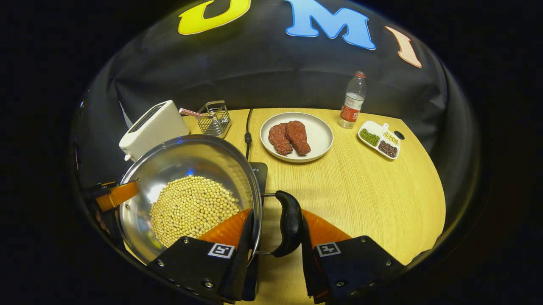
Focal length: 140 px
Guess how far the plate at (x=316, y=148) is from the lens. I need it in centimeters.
Approximately 35.4 cm.

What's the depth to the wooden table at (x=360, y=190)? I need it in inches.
Approximately 10.2 in.

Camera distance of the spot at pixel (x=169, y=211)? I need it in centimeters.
Approximately 17.1 cm.

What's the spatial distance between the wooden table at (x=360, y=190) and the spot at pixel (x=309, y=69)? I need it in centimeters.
Approximately 46.2 cm.

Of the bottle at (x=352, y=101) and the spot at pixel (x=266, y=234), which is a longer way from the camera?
The bottle at (x=352, y=101).

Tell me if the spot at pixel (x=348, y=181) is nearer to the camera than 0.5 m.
Yep.

